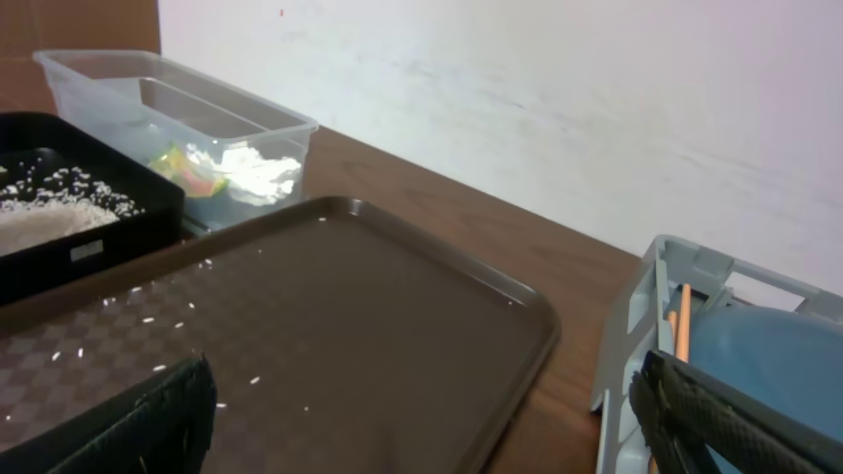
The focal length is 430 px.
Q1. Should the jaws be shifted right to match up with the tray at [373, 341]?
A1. no

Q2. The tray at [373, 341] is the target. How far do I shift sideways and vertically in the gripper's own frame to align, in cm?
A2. left by 3.6 / down by 14.6

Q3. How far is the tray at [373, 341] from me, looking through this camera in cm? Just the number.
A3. 33.7

